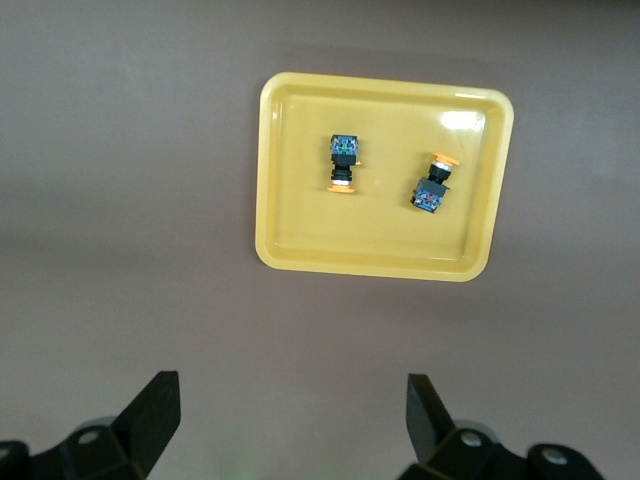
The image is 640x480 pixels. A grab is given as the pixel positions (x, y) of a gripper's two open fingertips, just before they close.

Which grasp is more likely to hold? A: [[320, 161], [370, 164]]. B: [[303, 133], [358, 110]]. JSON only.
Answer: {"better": "A", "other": "misses"}

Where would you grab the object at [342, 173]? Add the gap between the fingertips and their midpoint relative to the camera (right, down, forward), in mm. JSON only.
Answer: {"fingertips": [[323, 162], [366, 164]], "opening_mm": 60, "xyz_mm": [32, -109, 540]}

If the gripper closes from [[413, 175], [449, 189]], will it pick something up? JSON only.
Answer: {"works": true}

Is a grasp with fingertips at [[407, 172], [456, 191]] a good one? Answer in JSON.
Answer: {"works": true}

